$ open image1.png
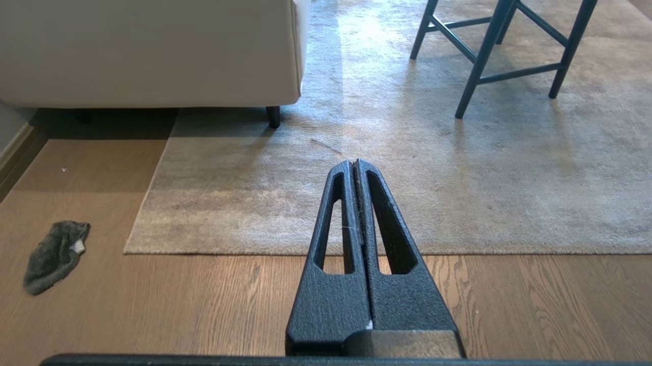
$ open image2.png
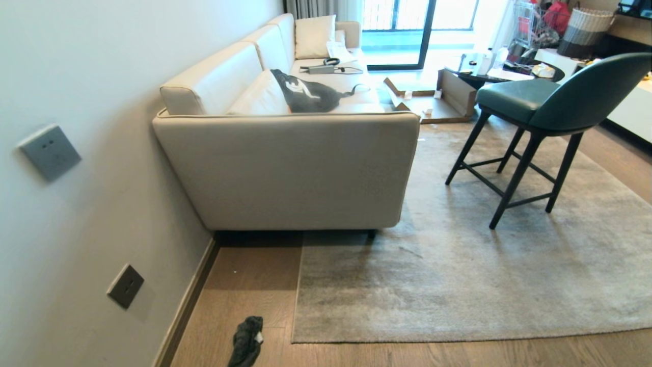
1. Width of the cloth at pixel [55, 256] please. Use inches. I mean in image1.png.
About 4.0 in
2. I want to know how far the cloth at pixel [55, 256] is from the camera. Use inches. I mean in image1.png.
About 31.0 in
